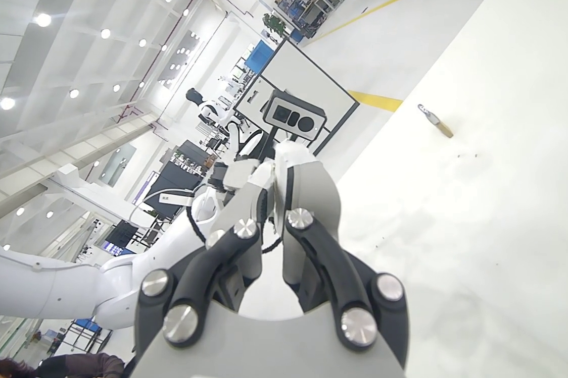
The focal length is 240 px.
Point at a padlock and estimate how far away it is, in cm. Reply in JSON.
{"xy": [435, 122], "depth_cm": 35.6}
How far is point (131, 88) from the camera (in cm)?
564.7
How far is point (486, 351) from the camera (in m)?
0.191
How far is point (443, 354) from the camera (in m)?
0.218
